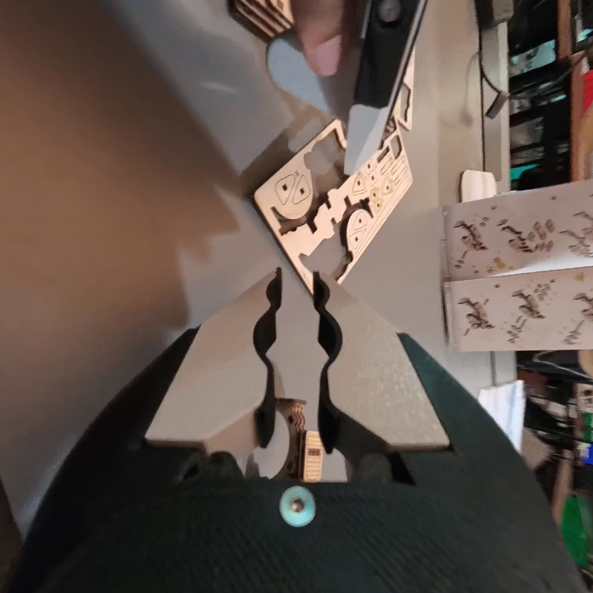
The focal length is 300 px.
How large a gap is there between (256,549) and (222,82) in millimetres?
187

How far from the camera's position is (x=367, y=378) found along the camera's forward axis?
0.078 meters

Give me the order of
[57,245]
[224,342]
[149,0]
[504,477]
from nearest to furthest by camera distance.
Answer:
[504,477] → [224,342] → [57,245] → [149,0]

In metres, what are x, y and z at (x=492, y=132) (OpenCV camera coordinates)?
(0.326, -0.270, 0.498)

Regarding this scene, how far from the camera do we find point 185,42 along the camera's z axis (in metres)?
0.142

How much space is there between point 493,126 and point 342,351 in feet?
1.953

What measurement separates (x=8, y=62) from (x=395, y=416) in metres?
0.162

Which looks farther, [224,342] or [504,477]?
[224,342]

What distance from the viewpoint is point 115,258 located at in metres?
0.124

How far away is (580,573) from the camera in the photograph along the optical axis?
5.544 feet

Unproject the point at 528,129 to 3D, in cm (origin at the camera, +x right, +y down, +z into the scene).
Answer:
(265.1, -189.9, 342.9)

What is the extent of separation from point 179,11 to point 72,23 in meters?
0.050

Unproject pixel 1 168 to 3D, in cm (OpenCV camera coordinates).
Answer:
(-9.8, -4.2, 10.1)

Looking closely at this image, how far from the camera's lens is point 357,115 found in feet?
0.424

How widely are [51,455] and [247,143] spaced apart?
0.546 ft

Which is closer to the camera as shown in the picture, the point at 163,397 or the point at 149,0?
the point at 163,397

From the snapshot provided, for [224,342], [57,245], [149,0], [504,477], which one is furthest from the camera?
[149,0]

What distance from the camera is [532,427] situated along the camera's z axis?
141.57 inches

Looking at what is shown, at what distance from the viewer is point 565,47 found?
125.1 centimetres

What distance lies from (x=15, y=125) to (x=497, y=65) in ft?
2.230

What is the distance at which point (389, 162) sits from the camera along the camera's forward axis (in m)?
0.253

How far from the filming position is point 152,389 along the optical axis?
0.075 m

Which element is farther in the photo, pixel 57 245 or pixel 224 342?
pixel 57 245
